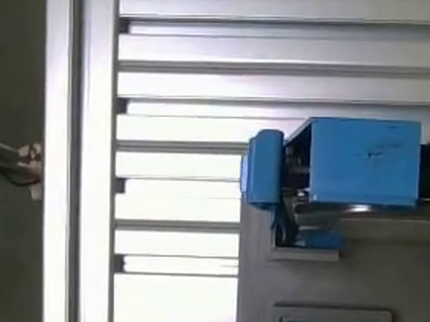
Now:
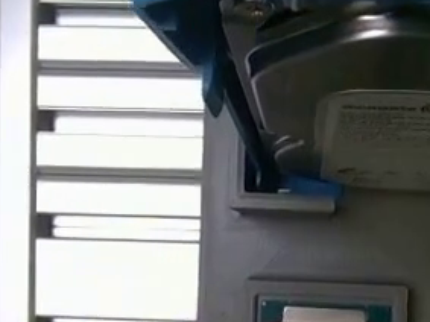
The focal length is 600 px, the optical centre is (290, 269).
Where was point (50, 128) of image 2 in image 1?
[123, 190]
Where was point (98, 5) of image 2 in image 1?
[163, 99]
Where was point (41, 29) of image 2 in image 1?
[119, 117]
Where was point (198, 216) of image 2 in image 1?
[236, 257]
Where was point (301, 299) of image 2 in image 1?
[313, 321]
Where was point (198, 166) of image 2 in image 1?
[237, 220]
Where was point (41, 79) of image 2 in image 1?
[119, 154]
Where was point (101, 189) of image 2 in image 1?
[163, 236]
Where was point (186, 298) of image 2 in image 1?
[227, 318]
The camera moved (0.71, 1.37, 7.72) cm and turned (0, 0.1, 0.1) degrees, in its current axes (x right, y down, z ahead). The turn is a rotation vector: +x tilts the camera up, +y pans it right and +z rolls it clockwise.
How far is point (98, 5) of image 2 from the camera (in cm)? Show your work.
In image 1: (163, 99)
Lens distortion: small
With the camera's turn undone = (163, 99) rotated by (0, -0.1, -0.1) degrees = (162, 99)
Disparity in y = 99 - 5 = 94 px
Pixels from centre = 99 - 269 = -170 px
Depth = (focal length * move down - pixels from centre * move ahead) / disparity = (600 * 1.37 - (-170) * 7.72) / 94 = (822 - (-1312.4)) / 94 = 2134.4 / 94 = 22.7 cm
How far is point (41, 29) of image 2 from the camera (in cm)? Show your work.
In image 1: (119, 117)
Lens distortion: small
With the camera's turn undone = (119, 117) rotated by (0, -0.1, -0.1) degrees = (118, 117)
Disparity in y = 117 - 29 = 88 px
Pixels from centre = 117 - 269 = -152 px
Depth = (focal length * move down - pixels from centre * move ahead) / disparity = (600 * 1.37 - (-152) * 7.72) / 88 = (822 - (-1173.44)) / 88 = 1995.44 / 88 = 22.7 cm
